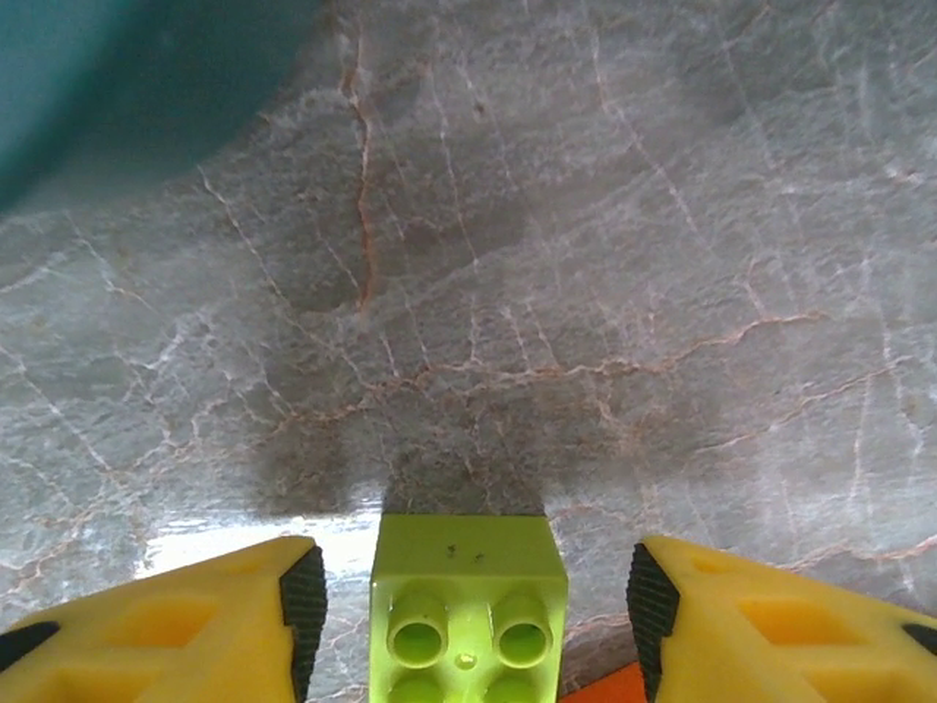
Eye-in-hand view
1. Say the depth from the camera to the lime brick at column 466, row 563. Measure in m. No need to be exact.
0.09
